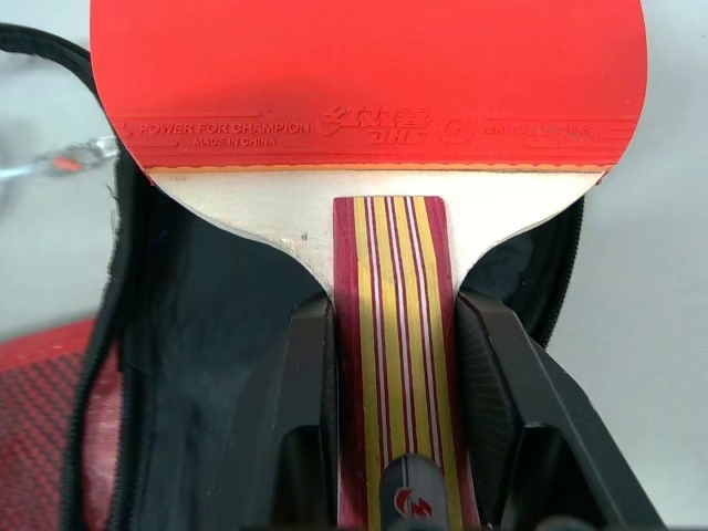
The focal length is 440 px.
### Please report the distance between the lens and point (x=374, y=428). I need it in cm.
7.7 cm

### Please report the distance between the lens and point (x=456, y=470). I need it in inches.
3.0 in

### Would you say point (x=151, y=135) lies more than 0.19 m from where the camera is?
no

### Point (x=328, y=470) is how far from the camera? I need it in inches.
2.4 in

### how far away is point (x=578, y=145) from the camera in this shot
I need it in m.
0.105 m

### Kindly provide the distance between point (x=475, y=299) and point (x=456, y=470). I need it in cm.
3.2 cm

